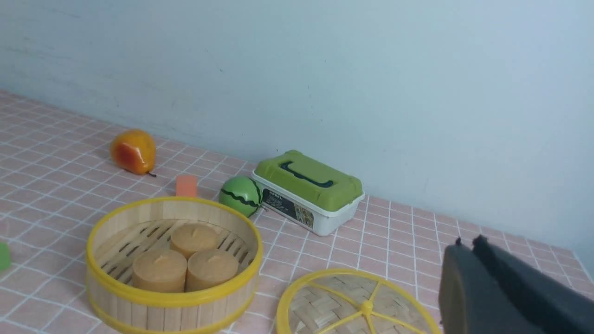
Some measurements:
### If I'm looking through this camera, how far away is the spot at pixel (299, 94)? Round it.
0.88 m.

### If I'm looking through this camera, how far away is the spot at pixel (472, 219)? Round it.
0.91 m.

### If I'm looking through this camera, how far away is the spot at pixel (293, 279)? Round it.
0.64 m.

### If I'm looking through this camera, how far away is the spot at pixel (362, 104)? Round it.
0.86 m.

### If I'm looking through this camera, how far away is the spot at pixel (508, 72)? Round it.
0.77 m.

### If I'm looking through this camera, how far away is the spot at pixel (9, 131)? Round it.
0.88 m.

